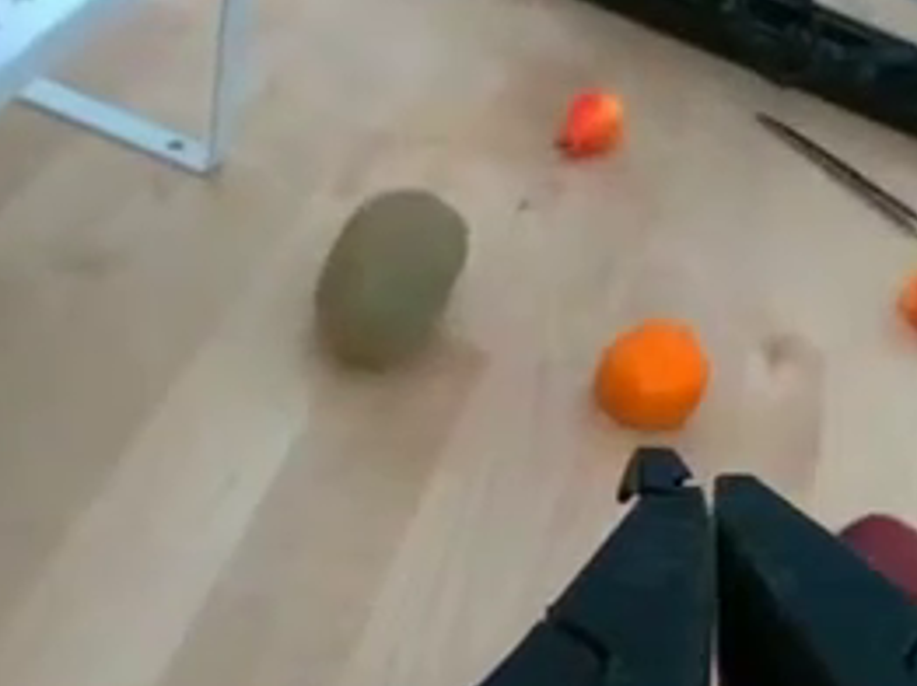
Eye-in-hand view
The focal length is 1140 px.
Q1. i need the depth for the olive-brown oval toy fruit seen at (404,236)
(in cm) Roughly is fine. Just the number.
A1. 42

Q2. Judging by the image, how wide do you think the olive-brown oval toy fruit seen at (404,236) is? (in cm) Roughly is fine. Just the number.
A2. 4

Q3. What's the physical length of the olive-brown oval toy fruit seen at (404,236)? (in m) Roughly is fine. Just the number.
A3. 0.07

